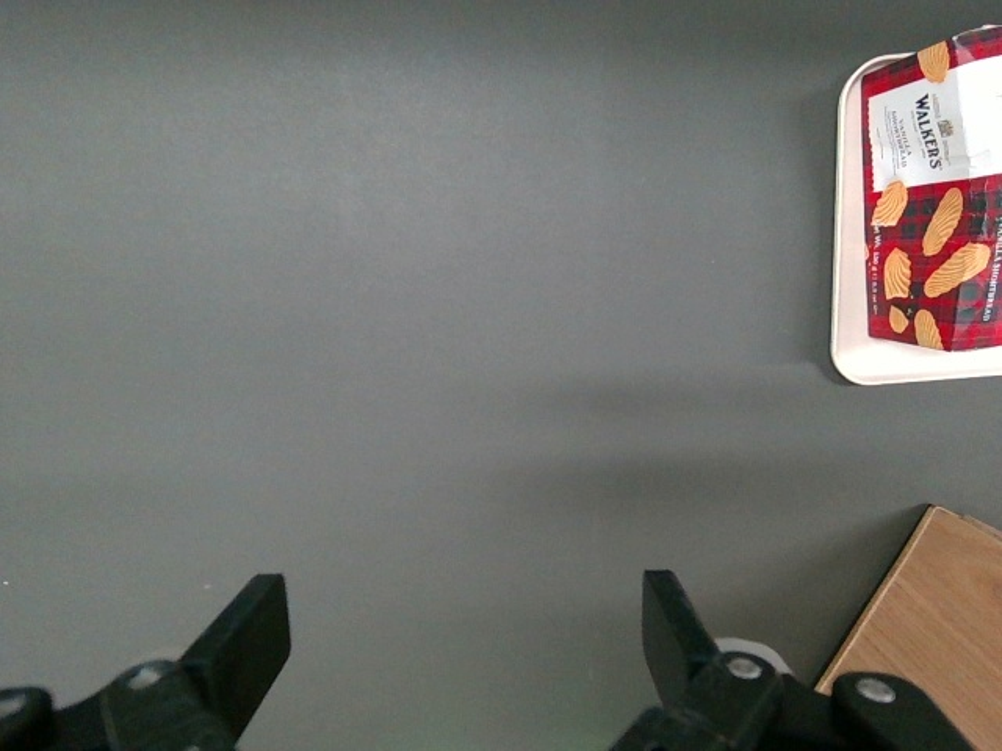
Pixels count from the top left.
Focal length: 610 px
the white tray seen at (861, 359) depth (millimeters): 530
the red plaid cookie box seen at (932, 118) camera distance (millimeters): 423
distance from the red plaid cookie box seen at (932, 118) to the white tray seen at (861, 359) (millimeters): 197
